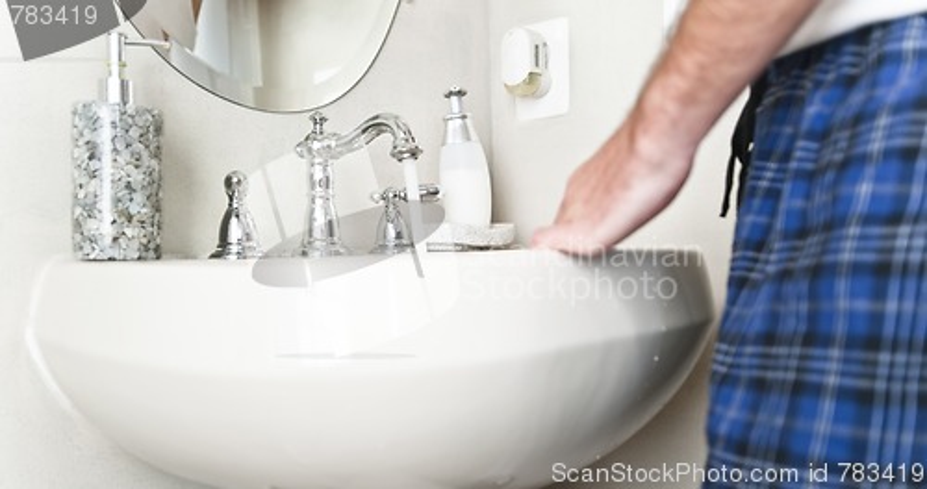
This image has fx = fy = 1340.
Check whether the width of the soap dispenser pump at (117, 167) is under 3.1 centimetres. Yes or no?
=> No.
The soap dispenser pump at (117, 167) length? A rough figure will do. Spell it out.
=> Eighteen centimetres.
Who's farther from the camera here, the chrome faucet handle at (238, 223) or the drawstring at (742, 145)?
=> The chrome faucet handle.
Give me the depth of the chrome faucet at (323, 175). A rough figure will do. Spell it out.
=> One hundred twenty-three centimetres.
